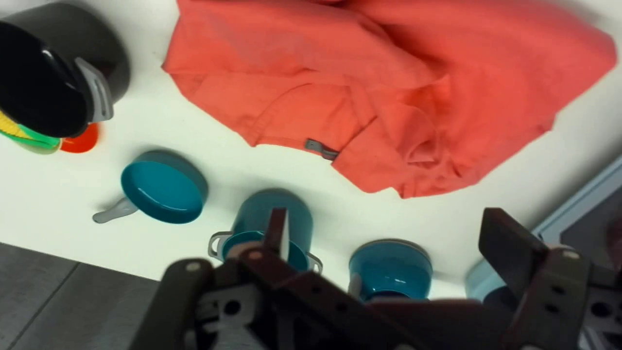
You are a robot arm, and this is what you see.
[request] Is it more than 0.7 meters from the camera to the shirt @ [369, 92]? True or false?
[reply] false
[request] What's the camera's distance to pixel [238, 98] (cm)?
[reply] 40.2 centimeters
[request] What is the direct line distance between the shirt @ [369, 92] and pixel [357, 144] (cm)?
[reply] 7.1 centimeters
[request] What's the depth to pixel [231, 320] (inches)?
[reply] 4.6 inches
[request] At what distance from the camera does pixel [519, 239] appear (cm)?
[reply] 12.8 centimeters
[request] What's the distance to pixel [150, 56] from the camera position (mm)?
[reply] 386 millimeters
